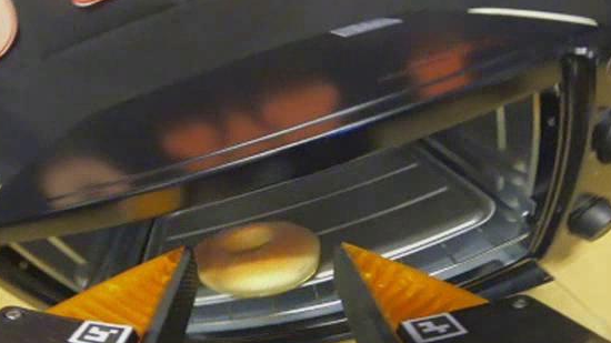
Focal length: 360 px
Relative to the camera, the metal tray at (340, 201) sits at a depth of 27 centimeters.
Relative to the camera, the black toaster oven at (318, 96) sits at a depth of 16 centimeters.
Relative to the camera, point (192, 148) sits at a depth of 15 centimeters.
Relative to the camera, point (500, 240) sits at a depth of 19 centimeters.
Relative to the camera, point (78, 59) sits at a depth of 59 centimeters.
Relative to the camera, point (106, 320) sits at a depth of 8 centimeters.
